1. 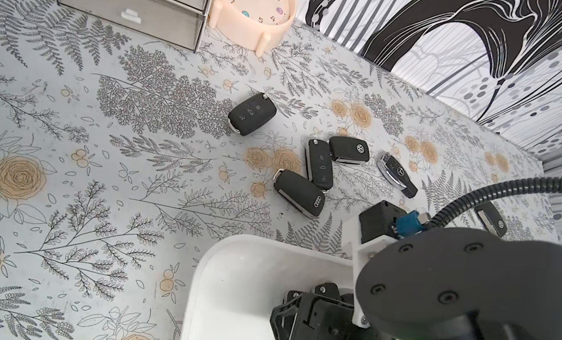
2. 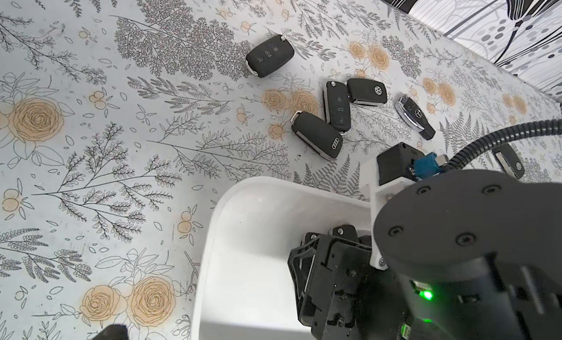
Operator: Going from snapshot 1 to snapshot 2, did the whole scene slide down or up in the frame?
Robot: Up
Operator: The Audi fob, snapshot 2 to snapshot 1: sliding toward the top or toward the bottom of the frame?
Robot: Toward the bottom
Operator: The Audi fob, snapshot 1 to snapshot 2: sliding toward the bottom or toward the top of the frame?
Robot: Toward the top
